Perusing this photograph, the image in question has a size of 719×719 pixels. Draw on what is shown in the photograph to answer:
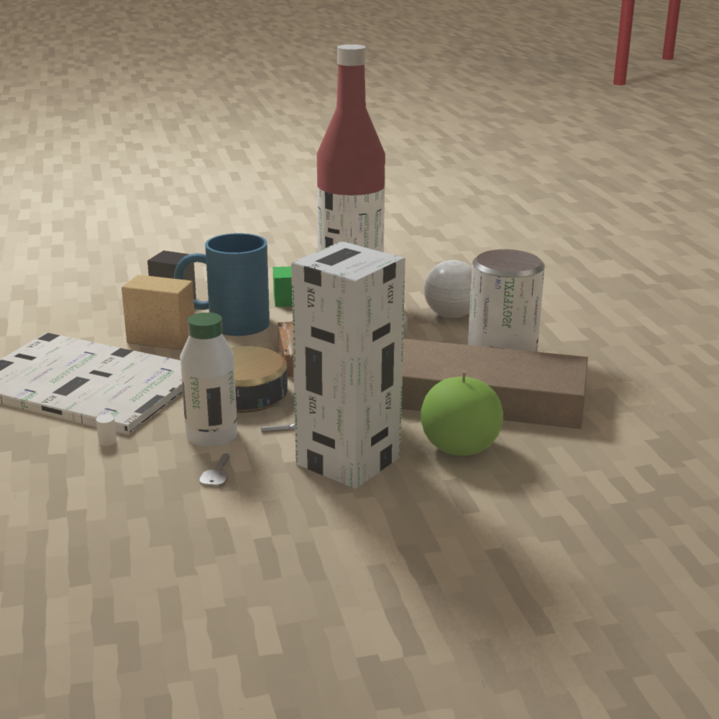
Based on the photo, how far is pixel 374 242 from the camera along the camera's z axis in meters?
1.207

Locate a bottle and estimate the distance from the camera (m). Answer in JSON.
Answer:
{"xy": [208, 382], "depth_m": 0.952}

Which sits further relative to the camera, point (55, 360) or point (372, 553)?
point (55, 360)

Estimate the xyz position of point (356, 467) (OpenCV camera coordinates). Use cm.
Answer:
(-0.3, 9.1, 90.7)

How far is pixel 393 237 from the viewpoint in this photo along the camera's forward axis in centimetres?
150.1

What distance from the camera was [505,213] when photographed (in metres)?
1.601

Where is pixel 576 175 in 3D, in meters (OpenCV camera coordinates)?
(0.361, -0.307, 1.791)

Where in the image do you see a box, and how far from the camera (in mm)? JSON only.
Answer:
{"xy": [348, 361], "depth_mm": 869}

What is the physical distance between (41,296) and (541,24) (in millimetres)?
2393

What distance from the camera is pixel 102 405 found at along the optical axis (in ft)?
3.369

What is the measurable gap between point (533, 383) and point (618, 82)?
1.636 metres

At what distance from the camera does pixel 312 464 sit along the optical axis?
3.078ft

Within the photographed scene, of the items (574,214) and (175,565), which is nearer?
(175,565)

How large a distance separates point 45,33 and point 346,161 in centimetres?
222.7

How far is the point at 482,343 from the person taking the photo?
1118 millimetres

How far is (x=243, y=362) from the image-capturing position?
41.69 inches

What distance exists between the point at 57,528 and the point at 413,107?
1569 mm

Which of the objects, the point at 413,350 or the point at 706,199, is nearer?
the point at 413,350

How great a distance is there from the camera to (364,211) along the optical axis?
1.183 metres
